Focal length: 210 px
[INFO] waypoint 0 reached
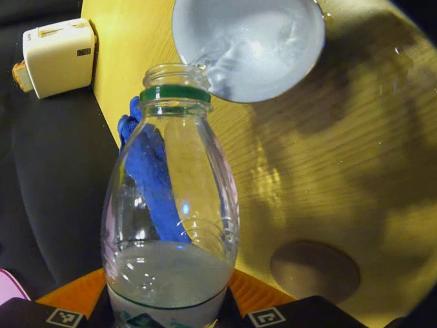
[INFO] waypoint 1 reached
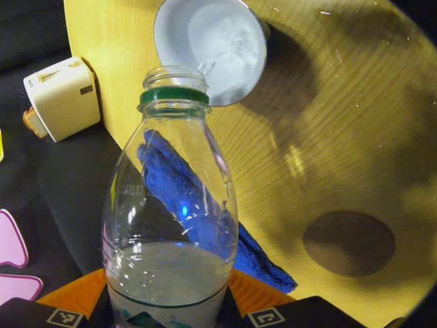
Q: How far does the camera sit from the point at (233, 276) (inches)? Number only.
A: 4.4
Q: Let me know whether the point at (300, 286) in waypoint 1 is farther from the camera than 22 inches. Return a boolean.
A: False
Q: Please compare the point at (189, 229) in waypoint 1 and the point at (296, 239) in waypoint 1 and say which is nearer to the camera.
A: point at (189, 229) in waypoint 1
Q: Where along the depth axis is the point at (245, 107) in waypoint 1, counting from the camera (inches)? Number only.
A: 7.9
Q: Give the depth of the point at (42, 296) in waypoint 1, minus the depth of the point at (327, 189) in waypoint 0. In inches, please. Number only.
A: 1.6
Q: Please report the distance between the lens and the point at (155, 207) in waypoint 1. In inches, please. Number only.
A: 3.0
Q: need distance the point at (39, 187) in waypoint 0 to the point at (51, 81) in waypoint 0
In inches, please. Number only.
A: 11.2
